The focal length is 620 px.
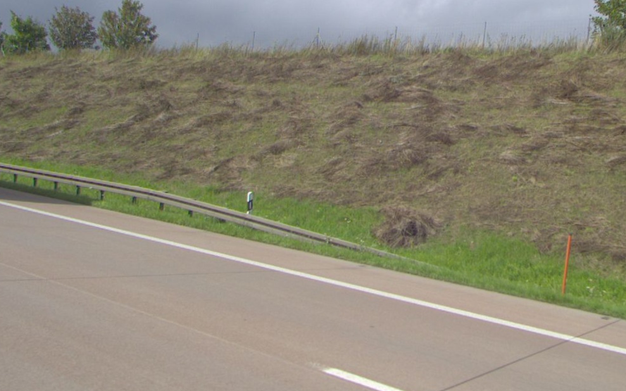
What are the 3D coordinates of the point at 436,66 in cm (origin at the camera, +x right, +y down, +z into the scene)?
(585, -589, 2908)

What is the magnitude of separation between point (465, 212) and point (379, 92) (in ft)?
37.5

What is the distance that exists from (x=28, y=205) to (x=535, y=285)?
42.8ft

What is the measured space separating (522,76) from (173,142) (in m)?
15.8

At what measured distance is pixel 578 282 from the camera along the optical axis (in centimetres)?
1336

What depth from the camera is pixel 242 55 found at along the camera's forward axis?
39.6 meters

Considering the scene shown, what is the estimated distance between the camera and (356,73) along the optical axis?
1210 inches

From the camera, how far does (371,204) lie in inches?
770

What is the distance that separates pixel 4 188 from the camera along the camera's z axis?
23.2 m

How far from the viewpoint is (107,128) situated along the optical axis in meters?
33.3

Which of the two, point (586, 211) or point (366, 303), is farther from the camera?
point (586, 211)

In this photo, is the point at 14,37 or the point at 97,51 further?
the point at 14,37

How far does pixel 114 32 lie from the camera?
5558cm

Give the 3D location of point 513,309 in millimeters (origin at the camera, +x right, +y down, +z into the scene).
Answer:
(3134, 1720, 9463)

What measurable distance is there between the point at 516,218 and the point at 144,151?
18283mm

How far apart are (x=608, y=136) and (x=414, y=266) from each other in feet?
33.6

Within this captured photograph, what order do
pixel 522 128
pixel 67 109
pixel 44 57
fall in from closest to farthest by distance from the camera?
pixel 522 128
pixel 67 109
pixel 44 57

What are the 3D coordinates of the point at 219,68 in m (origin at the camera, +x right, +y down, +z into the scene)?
(-5.35, -7.20, 37.99)

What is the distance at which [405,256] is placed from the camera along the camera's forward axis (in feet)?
52.3

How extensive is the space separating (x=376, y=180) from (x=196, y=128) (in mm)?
12234

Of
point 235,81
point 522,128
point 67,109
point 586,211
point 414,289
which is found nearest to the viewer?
point 414,289

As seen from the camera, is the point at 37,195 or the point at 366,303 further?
the point at 37,195

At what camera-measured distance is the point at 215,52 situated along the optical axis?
4147 centimetres
